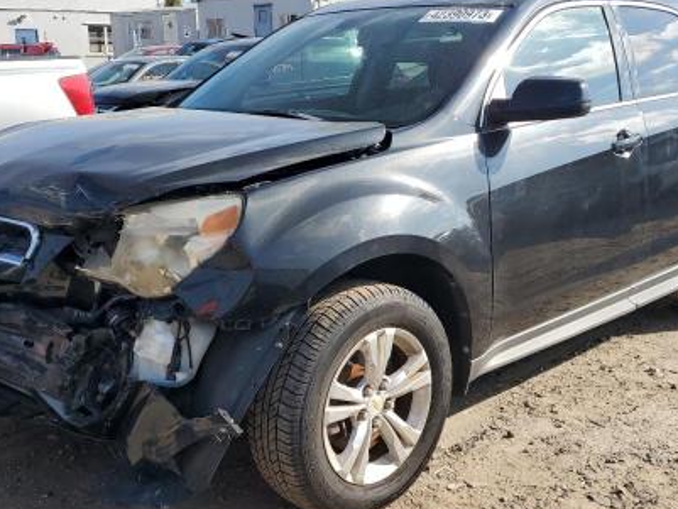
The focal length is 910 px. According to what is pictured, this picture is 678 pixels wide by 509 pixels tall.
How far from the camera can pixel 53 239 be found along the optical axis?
111 inches

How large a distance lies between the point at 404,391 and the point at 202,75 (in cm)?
833

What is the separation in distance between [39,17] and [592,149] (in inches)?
1597

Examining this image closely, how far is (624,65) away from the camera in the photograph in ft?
14.2

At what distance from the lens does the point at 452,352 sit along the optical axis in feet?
11.6

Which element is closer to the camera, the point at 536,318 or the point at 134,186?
the point at 134,186

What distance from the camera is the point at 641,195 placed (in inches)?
166

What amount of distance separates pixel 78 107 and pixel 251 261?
374 cm

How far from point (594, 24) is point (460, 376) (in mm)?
1832

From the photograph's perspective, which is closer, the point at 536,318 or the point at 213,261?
the point at 213,261

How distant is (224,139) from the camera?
125 inches

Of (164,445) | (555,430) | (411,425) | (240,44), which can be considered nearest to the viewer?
(164,445)

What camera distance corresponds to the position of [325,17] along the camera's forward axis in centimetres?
460

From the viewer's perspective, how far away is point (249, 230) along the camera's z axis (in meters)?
2.79

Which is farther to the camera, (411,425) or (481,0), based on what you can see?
(481,0)

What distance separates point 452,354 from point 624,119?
4.82 ft

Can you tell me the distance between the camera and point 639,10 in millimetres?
4549

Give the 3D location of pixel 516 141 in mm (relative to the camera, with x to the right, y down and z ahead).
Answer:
(701, -448, 3625)

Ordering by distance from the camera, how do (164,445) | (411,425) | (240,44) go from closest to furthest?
(164,445)
(411,425)
(240,44)

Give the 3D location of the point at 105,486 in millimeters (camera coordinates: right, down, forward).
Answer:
(-854, 848, 3318)

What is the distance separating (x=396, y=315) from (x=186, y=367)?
0.75 m

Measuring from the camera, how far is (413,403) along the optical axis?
3.27m

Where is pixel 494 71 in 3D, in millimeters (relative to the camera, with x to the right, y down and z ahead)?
(622, -731, 3667)
